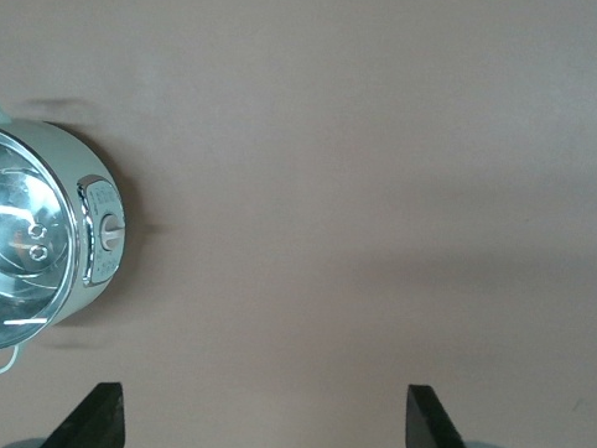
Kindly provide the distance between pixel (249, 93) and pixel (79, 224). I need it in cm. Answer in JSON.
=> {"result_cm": 24.4}
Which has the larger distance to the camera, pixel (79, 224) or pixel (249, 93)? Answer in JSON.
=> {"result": "pixel (249, 93)"}
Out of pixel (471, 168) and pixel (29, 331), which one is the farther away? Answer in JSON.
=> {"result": "pixel (471, 168)"}
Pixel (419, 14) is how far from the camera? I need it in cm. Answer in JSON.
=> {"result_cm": 55.4}
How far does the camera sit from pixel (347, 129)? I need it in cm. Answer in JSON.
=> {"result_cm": 57.7}
